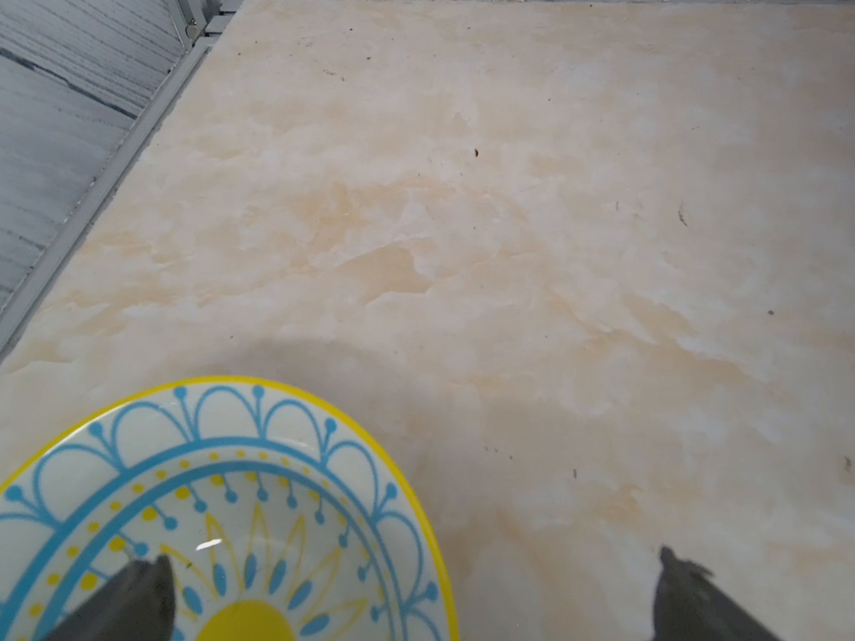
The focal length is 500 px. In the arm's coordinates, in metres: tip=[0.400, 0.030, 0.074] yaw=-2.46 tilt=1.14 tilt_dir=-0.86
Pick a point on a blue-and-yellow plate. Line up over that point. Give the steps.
Blue-and-yellow plate: at (134, 436)
Spot straight below the gripper: (397, 595)
Gap right in the picture ≈ -0.069 m
Gap up in the picture ≈ 0.035 m
Picture right, in the arm's axes = (cos(yaw), sin(yaw)) = (cos(-2.46), sin(-2.46)) = (-0.777, -0.630)
Picture up, in the arm's axes = (-sin(yaw), cos(yaw)) = (0.630, -0.777)
Move = gap right · picture right + gap up · picture up = -0.069 · (-0.777, -0.630) + 0.035 · (0.630, -0.777) = (0.076, 0.016) m
New position = tip + move = (0.400, 0.030) + (0.076, 0.016) = (0.476, 0.046) m
Length of the move = √(0.076² + 0.016²) = 0.078 m
Lined up to begin with (within 0.02 m)? 0.078 ≥ 0.02, so no
